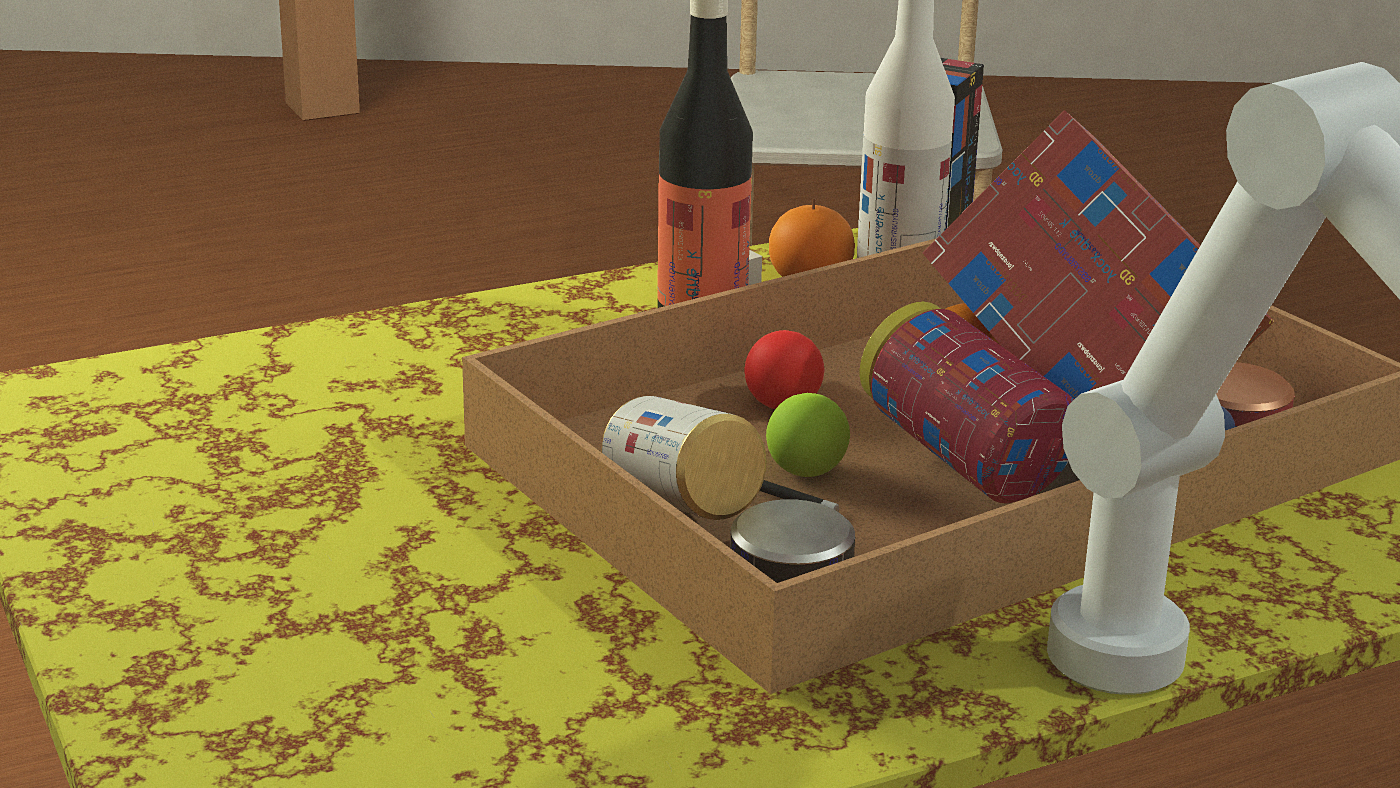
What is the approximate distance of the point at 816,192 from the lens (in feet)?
14.812

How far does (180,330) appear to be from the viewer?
381.8cm

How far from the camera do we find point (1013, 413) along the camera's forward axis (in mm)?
1428

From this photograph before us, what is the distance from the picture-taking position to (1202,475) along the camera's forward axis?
1507 millimetres

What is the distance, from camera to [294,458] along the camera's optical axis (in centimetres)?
160.9

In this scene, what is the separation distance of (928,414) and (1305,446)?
0.301 meters

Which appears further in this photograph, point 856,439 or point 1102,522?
point 856,439

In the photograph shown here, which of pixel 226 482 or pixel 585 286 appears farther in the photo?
pixel 585 286

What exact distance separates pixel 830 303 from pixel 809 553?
409mm

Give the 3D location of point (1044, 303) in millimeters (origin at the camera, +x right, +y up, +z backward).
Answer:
(248, 65, -1532)

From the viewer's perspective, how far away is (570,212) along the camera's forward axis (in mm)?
4381

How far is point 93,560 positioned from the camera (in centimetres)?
146.8

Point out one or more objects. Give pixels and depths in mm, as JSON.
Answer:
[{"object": "bottle", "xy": [704, 171], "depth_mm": 1706}]

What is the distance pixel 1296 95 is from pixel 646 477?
22.01 inches

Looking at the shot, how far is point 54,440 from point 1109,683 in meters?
0.817

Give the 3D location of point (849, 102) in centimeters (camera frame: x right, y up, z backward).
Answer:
(25.2, 49.1, -359.5)

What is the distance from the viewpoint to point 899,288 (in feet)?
5.984

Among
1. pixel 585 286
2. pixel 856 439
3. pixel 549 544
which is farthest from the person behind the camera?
pixel 585 286
